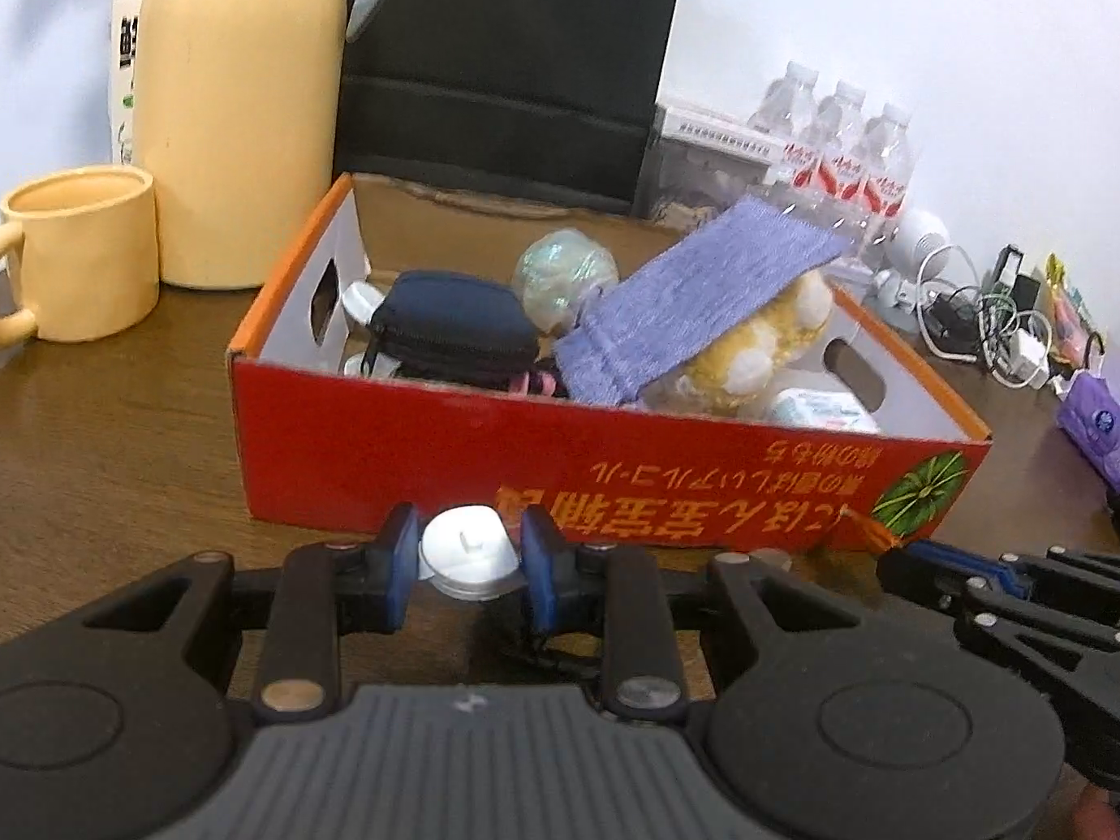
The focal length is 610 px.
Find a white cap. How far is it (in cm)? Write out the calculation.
Position in the image: (469, 554)
Edge pixels: (432, 571), (508, 537)
Span in pixels = sqrt((508 - 432)^2 + (571 - 537)^2) = 83 px
Real span ≈ 1.9 cm
Depth = focal length * real span / span in pixels = 610 * 1.9 / 83 = 14.0 cm
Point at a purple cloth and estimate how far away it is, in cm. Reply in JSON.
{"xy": [686, 298], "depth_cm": 26.5}
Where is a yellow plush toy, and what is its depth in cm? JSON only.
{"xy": [740, 364], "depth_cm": 24.3}
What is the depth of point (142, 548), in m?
0.185
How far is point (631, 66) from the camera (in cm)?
40.4
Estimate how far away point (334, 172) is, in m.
0.463
